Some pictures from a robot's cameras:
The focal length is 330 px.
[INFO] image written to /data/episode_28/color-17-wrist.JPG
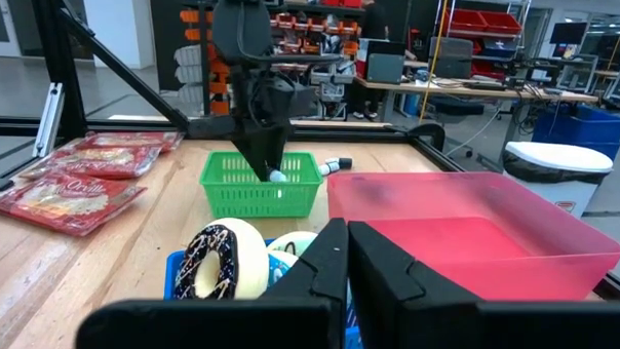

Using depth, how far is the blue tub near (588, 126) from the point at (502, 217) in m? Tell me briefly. It comes to 3.06 meters.
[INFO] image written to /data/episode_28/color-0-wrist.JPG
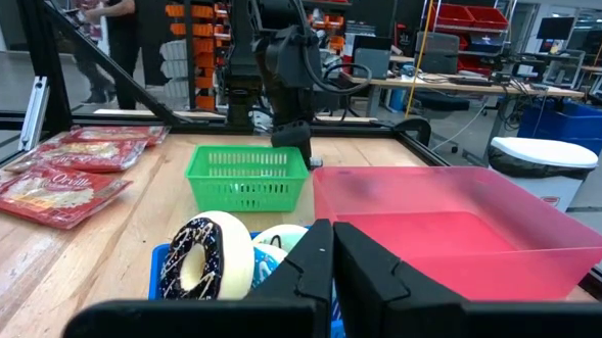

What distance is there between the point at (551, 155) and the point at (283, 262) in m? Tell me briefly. ~1.97 meters
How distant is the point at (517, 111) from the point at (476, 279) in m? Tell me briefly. Roughly 3.56 meters in a straight line.
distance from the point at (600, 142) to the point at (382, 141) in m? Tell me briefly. roughly 3.24 meters
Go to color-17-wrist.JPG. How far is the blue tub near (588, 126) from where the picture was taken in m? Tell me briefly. I'd say 2.69 meters.
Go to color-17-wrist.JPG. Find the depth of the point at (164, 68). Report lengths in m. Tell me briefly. Looks like 3.82 meters.
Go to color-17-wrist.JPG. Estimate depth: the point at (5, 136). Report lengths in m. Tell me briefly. Estimated at 0.67 meters.
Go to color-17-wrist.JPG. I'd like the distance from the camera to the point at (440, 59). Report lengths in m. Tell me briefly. 2.67 meters or so.
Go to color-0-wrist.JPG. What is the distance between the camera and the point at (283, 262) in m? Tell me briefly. The depth is 0.07 meters.
